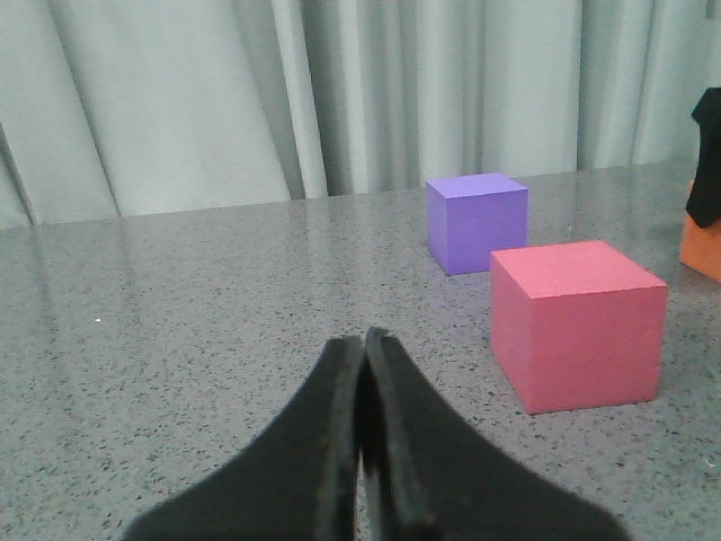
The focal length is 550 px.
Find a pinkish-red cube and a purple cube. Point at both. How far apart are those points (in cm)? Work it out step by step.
Pinkish-red cube: pixel (579, 312), depth ≈ 23.8 cm
Purple cube: pixel (477, 211), depth ≈ 39.4 cm
Gap across the image ≈ 5.4 cm
Depth gap = 39.4 − 23.8 = 15.6 cm
Straight-line distance = √(gap across the image² + depth gap²) = √(5.4² + 15.6²) = 16.5 cm
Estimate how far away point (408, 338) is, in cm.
32.8
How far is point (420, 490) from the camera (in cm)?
6.3
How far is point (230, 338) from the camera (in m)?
0.35
